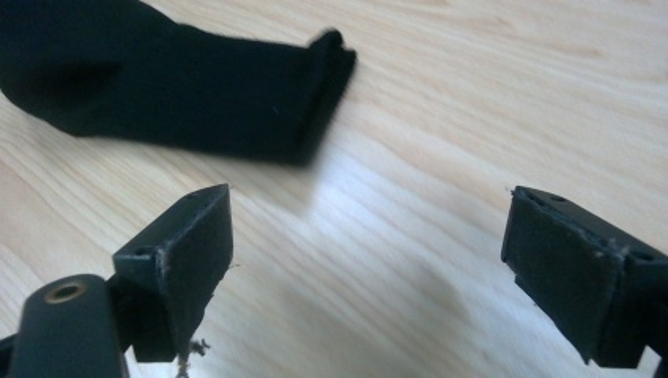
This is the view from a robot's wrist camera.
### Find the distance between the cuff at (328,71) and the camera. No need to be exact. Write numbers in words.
Sixteen centimetres.

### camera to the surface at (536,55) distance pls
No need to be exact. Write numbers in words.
Eighteen centimetres.

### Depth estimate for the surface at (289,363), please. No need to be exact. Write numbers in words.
Eleven centimetres.

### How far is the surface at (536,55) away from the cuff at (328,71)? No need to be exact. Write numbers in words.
Eleven centimetres.

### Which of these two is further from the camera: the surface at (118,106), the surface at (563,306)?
The surface at (118,106).

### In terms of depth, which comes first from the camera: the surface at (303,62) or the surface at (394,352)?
The surface at (394,352).

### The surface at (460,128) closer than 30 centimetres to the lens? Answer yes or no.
Yes.

